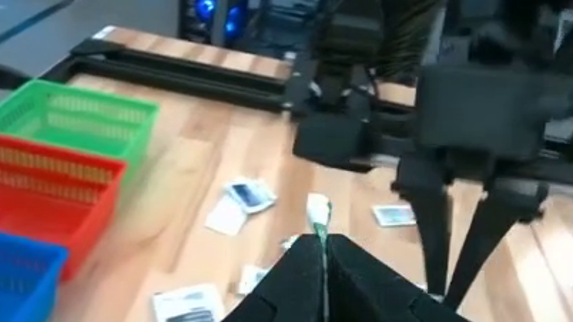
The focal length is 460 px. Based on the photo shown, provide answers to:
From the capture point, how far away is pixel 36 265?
33.6 centimetres

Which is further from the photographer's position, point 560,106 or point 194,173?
point 194,173

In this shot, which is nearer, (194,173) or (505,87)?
(505,87)

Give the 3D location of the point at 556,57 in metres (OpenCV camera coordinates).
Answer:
(0.124, -0.047, 0.214)

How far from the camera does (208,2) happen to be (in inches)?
92.16

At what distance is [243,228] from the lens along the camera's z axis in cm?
46.0

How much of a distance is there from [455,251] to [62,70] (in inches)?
21.88

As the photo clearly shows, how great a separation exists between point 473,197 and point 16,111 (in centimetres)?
53.4

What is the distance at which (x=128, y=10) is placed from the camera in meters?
3.22

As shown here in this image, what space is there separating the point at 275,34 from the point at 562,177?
2646 millimetres

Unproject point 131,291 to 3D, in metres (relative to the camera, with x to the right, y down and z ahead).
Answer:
(-0.128, 0.108, 0.378)

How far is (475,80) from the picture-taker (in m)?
0.20

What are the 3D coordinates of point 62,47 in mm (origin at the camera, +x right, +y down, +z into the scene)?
(-1273, -641, 2619)

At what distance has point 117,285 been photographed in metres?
0.38

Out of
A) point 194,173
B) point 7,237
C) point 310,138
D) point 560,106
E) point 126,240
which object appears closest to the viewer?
point 560,106

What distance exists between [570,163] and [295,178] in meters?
0.34

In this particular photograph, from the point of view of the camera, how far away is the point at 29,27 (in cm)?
276.6

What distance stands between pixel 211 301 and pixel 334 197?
0.20 metres

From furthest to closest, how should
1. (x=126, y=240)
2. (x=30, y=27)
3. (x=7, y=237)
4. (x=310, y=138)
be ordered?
(x=30, y=27)
(x=126, y=240)
(x=7, y=237)
(x=310, y=138)

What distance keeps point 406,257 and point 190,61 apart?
1.461ft

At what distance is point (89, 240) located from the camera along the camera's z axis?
38.5 centimetres

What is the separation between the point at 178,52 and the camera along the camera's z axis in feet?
2.54

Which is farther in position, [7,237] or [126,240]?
[126,240]
